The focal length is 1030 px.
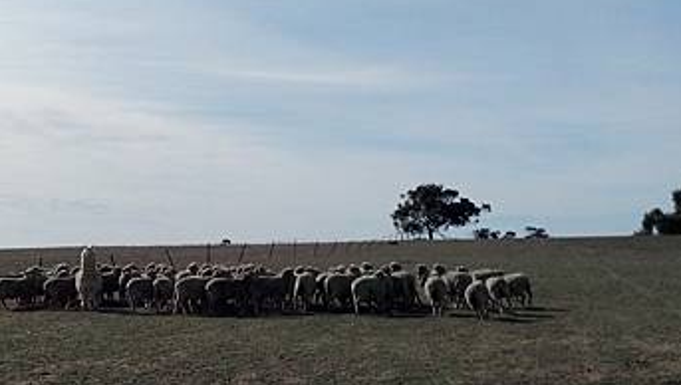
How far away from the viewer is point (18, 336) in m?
21.8

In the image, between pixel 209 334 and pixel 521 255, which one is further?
pixel 521 255

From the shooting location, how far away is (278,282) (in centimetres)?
2958

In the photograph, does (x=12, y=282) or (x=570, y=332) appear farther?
(x=12, y=282)

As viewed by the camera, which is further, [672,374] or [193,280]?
[193,280]

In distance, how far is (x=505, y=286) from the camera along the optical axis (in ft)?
89.7

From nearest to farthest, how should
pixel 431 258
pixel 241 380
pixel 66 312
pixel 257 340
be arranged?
pixel 241 380 < pixel 257 340 < pixel 66 312 < pixel 431 258

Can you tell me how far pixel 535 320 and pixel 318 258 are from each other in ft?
135

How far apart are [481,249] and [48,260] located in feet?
109

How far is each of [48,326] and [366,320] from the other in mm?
7729

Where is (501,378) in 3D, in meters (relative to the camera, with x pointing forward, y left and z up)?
(15.84, -2.43, -2.83)

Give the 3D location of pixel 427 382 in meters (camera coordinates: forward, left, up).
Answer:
(15.44, -1.29, -2.83)

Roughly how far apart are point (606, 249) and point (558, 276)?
38.1m

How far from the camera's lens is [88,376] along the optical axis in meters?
16.1

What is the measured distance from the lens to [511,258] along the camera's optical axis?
62.3m

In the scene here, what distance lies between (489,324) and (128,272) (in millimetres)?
14052

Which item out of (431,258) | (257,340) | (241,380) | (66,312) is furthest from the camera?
(431,258)

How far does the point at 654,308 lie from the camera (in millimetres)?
27510

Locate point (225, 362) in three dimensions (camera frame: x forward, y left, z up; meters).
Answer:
(17.73, 2.00, -2.96)

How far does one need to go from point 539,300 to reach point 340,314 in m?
6.70

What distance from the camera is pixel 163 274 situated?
105 feet

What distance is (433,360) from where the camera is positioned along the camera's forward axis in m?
17.8

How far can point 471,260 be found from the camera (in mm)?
59184
